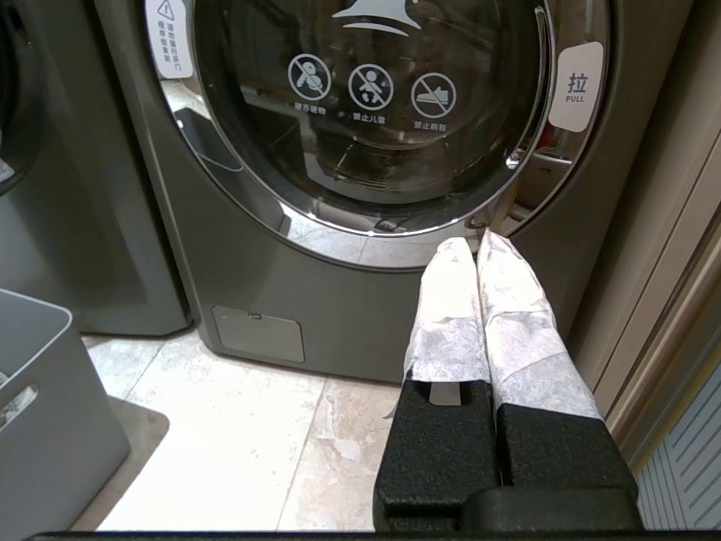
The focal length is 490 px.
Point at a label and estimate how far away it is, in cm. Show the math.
Pixel: (580, 58)
Opposite edges: (569, 130), (584, 43)
Size in pixels = sqrt((584 - 569)^2 + (130 - 43)^2) = 88 px
Actual size ≈ 9.6 cm
Depth = focal length * actual size / size in pixels = 490 * 9.6 / 88 = 53.5 cm
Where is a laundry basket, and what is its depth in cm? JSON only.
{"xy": [27, 478], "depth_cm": 58.1}
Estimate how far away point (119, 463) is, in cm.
74.4
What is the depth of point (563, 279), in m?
0.745
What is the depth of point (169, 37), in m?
0.563
